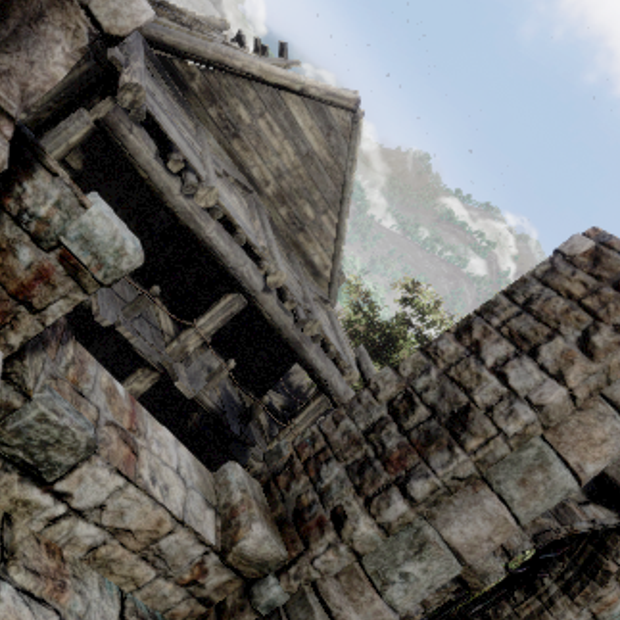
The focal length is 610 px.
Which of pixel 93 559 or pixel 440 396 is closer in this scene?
pixel 93 559

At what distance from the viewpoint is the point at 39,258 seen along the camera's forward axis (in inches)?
130

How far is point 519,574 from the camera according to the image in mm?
8992

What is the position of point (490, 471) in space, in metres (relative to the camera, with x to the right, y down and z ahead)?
(1.51, 1.36, 5.91)

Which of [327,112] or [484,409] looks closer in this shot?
[484,409]

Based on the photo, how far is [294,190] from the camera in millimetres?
13805

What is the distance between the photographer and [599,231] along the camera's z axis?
660 centimetres

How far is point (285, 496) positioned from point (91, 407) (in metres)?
2.41

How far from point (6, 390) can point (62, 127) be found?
5758 millimetres

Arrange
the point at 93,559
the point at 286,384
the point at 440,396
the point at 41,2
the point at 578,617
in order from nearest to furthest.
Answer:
the point at 41,2, the point at 93,559, the point at 440,396, the point at 578,617, the point at 286,384

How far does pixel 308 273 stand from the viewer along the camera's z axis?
50.1 ft

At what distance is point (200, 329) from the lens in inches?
453

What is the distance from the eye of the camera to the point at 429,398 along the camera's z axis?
20.6 ft

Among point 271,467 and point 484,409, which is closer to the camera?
point 484,409

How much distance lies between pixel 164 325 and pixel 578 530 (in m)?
7.69

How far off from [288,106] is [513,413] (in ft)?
28.7

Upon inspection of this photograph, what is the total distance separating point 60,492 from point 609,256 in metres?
5.36

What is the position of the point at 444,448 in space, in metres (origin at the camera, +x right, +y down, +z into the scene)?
(1.13, 1.17, 5.88)

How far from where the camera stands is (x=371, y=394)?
6619 mm

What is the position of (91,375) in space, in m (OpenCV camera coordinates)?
(-1.77, 0.51, 4.82)

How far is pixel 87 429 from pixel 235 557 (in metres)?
1.95

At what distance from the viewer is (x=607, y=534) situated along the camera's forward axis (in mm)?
8211

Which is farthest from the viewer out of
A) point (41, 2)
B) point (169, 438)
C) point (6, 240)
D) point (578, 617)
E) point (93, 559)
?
point (578, 617)
